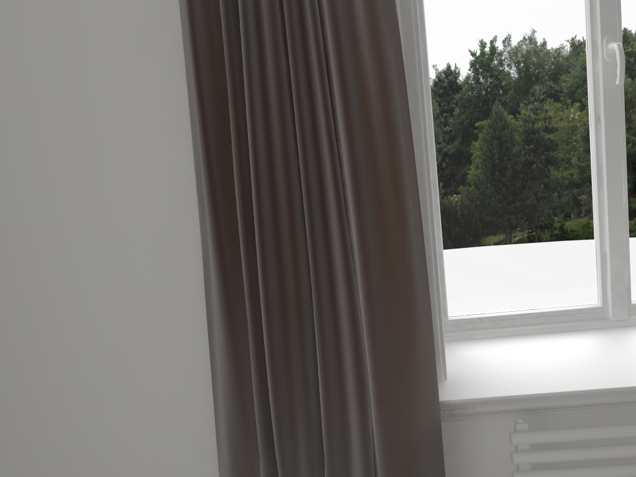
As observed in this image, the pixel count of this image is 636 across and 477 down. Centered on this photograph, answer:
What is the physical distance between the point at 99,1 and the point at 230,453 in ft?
3.59

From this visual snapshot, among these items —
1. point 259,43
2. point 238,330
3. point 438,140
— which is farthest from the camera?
point 438,140

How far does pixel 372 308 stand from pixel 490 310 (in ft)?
2.13

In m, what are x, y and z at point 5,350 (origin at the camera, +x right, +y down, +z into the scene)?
(-0.80, 0.29, 1.40)

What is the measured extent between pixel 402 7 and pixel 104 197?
2.73ft

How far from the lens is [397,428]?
3.96ft

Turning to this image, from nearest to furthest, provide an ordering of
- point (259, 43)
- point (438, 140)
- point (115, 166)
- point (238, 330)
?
point (259, 43), point (238, 330), point (115, 166), point (438, 140)

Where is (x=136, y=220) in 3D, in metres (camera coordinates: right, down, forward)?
(-0.44, -0.04, 1.34)

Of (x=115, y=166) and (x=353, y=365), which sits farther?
(x=115, y=166)

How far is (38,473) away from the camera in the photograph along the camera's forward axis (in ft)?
4.73

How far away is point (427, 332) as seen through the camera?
1206mm

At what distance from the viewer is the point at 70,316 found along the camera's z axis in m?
1.38

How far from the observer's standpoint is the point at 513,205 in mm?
1632

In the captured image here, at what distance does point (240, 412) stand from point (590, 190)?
117 centimetres

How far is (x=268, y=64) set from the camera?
1158 mm

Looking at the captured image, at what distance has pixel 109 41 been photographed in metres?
1.29

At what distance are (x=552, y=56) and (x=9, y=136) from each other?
4.79ft

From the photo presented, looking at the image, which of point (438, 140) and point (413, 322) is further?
point (438, 140)

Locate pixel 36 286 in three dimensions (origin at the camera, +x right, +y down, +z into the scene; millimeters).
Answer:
(-702, 120, 1376)

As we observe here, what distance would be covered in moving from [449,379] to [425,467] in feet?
0.78

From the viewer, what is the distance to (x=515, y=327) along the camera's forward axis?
165cm

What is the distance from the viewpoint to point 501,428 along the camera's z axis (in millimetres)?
1354

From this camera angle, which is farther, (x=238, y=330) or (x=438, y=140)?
(x=438, y=140)
